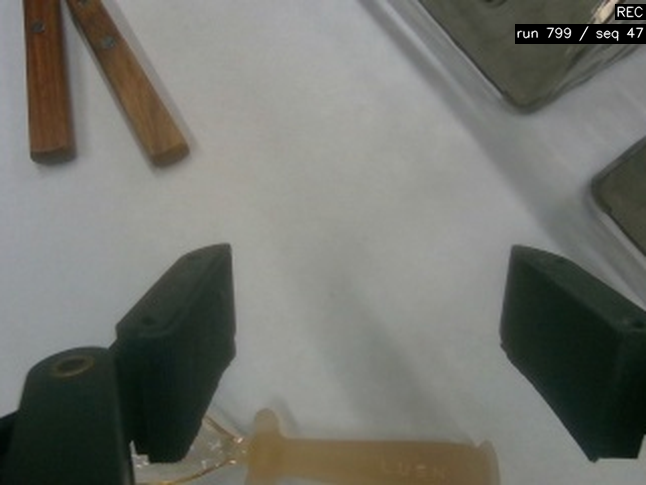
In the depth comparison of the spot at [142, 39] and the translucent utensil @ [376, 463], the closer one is the translucent utensil @ [376, 463].
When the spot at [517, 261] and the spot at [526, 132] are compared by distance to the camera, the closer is the spot at [517, 261].
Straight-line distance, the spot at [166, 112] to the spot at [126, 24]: 6.1 cm.
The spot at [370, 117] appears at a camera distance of 19.0 cm.
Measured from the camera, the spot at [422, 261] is 17.0 cm away.
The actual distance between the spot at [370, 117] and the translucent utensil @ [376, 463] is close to 13.5 cm.
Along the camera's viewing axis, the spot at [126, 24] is 20.6 cm out.
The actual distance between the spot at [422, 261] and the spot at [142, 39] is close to 16.2 cm.
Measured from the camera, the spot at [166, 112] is 18.1 cm away.
